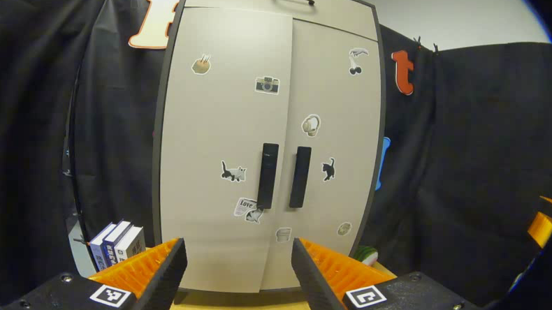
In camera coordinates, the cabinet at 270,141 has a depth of forty-two centimetres.
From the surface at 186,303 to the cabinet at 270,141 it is sixty-one centimetres.
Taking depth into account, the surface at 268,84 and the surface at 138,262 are thirty-nine centimetres apart.
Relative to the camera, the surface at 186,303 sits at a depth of fifty centimetres.
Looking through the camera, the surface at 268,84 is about forty-one centimetres away.
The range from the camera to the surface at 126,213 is sixty-eight centimetres.
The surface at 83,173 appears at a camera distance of fifty-eight centimetres.
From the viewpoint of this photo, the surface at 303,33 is forty-two centimetres away.
